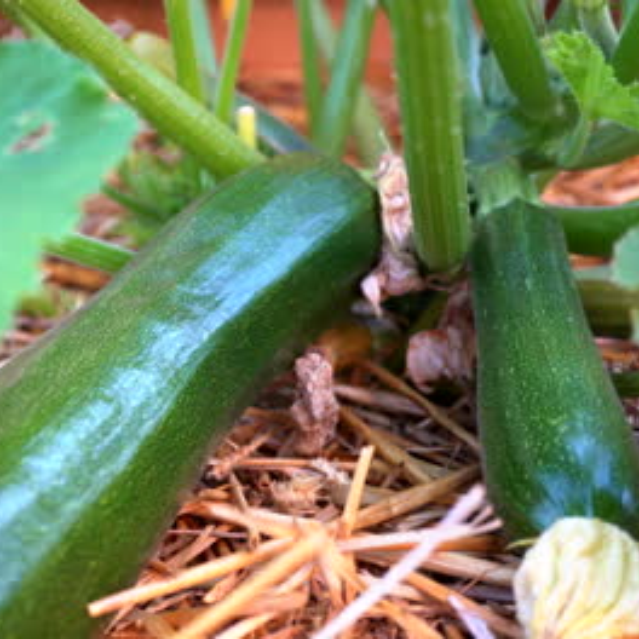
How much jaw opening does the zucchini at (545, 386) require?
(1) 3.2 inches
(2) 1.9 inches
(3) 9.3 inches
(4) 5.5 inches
(2) 1.9 inches
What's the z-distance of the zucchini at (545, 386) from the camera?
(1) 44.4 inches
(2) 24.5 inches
(2) 24.5 inches
